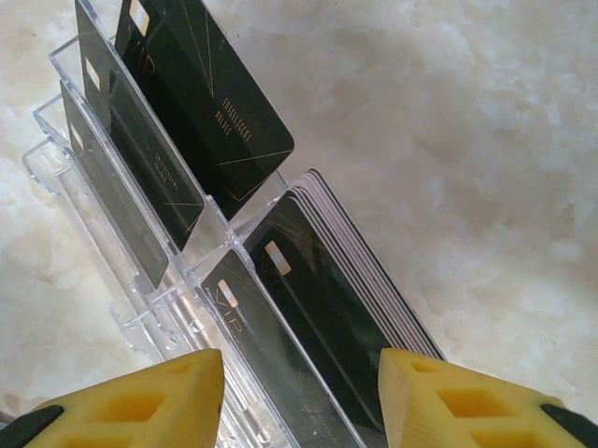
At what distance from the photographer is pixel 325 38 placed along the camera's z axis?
0.217 meters

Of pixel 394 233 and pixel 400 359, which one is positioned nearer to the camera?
pixel 400 359

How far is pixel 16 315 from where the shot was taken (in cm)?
20.7

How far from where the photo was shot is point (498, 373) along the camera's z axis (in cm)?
19.9

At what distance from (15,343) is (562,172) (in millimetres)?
326

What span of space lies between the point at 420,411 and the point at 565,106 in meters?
0.224

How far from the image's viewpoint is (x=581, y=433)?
56 mm

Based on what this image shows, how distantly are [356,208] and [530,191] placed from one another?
100 mm

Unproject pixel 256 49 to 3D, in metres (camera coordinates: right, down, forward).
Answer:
(-0.025, -0.106, 0.217)

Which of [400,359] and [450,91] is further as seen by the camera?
[450,91]

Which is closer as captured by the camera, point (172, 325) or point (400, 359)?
point (400, 359)

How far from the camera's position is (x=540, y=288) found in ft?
0.665

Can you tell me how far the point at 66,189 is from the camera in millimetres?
212

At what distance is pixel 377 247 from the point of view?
20.6cm

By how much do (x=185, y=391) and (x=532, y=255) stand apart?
8.03 inches

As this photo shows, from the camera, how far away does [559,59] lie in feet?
0.701

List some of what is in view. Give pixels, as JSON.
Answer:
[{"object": "clear tray", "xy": [121, 280]}, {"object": "credit cards", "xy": [346, 280]}]

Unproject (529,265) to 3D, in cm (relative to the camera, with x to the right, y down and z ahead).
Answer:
(12.9, 2.1, 20.4)
